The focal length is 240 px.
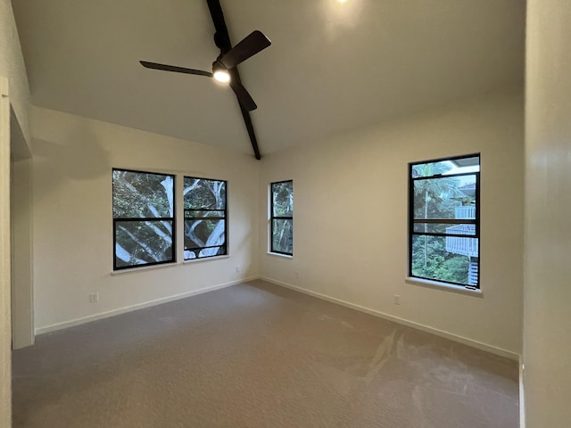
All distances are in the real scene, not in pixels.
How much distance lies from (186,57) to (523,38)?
3497 mm

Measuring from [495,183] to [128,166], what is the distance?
4.85 meters

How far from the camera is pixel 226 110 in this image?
13.1 feet

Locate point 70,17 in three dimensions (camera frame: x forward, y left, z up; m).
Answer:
(2.39, 2.14, 1.96)

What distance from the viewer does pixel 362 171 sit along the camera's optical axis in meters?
3.68

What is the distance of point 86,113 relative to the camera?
328cm

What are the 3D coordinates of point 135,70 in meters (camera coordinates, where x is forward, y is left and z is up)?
(3.00, 1.88, 1.79)

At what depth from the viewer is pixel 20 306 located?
2758 millimetres

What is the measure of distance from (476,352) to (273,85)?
4.19 meters

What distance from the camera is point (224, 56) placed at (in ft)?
7.26

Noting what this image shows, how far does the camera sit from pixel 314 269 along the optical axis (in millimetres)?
4375

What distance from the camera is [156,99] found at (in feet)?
11.2

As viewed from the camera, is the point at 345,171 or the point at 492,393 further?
the point at 345,171

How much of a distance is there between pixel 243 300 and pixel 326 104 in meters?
3.44

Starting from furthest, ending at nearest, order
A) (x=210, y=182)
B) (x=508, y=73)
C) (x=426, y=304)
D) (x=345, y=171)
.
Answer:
(x=210, y=182), (x=345, y=171), (x=426, y=304), (x=508, y=73)

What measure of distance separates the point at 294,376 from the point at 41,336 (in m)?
3.15

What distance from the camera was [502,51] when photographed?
229 cm

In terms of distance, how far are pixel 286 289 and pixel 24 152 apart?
4.20 m

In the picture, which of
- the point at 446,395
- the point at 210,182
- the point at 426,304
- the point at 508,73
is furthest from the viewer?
the point at 210,182

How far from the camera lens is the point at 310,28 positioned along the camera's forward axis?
2637mm

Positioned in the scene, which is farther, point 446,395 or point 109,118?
point 109,118

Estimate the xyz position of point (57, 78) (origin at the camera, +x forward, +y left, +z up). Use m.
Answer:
(2.80, 2.66, 1.59)

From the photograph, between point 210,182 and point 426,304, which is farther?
point 210,182
